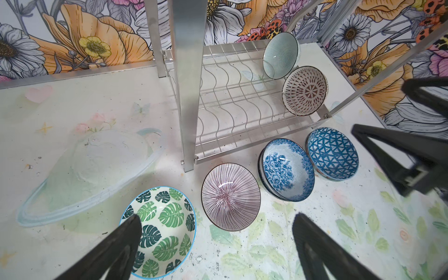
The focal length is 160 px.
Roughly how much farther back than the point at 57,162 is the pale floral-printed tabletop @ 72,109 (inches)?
1.9 inches

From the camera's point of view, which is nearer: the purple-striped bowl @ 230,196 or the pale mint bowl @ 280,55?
The purple-striped bowl

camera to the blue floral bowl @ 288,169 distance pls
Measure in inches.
14.1 inches

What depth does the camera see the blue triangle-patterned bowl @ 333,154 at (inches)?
15.6 inches

